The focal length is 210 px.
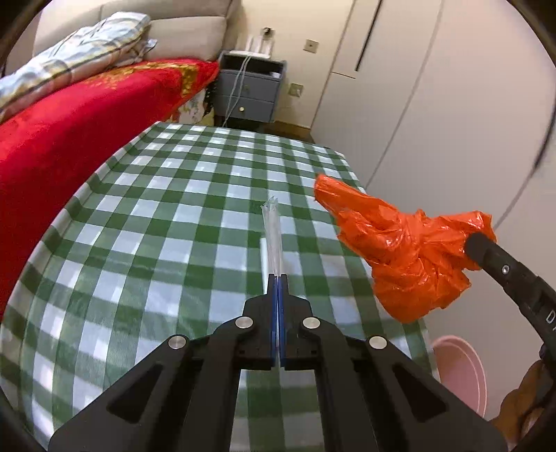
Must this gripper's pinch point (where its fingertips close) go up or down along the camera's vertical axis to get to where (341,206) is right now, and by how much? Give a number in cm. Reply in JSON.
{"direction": "up", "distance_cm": 4.9}

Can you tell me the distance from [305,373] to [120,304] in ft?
0.57

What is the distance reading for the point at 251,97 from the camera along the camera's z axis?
3.115ft

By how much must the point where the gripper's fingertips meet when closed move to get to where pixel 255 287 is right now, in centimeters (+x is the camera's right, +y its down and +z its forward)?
(-2.1, 2.4, 7.0)

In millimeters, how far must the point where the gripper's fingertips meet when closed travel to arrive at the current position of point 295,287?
87

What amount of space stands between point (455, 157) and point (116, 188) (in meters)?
0.65

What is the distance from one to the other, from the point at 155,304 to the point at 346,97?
112.2 centimetres

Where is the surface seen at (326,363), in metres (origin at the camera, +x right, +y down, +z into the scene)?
(0.015, 0.043, 0.056)

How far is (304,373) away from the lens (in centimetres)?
14.8

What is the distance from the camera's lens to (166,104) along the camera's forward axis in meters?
0.46

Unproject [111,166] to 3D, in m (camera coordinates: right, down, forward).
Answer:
(-0.272, -0.098, 0.262)

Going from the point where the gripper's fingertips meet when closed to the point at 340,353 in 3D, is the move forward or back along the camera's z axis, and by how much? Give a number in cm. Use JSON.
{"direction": "back", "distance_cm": 7.1}

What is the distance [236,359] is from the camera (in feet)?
0.20

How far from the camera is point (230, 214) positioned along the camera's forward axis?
26.5 centimetres

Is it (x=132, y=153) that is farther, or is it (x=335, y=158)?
(x=335, y=158)

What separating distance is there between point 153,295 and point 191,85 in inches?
29.43

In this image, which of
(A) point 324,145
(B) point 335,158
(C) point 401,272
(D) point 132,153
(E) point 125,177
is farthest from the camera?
(A) point 324,145

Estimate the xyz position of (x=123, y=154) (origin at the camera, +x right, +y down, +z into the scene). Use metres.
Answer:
(-0.274, -0.128, 0.293)

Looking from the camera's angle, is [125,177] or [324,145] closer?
[125,177]

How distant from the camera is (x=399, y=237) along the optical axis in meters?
0.12

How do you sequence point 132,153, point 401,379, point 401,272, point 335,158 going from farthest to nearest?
point 335,158, point 132,153, point 401,272, point 401,379

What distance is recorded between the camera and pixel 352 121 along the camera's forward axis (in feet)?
2.73

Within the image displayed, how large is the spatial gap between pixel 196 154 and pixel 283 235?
0.23 meters

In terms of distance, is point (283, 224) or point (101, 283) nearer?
point (101, 283)

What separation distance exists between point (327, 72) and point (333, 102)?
0.33m

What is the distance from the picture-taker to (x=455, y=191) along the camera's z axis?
346 millimetres

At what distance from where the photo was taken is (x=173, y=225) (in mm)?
228
